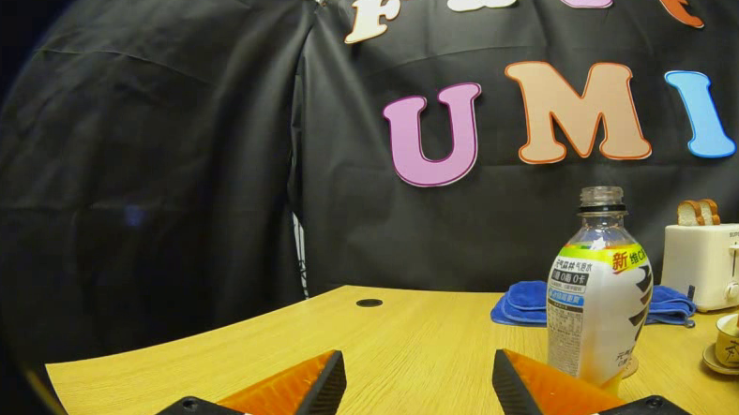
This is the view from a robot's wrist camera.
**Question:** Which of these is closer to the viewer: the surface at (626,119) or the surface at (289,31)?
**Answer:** The surface at (626,119).

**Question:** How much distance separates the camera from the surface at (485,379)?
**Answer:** 25 centimeters.

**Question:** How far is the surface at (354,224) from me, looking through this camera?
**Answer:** 92 centimeters.

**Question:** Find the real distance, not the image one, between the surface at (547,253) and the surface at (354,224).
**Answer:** 56 centimeters.

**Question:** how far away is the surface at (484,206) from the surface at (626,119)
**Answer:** 48 centimeters.

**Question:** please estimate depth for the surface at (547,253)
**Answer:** 63 centimeters.

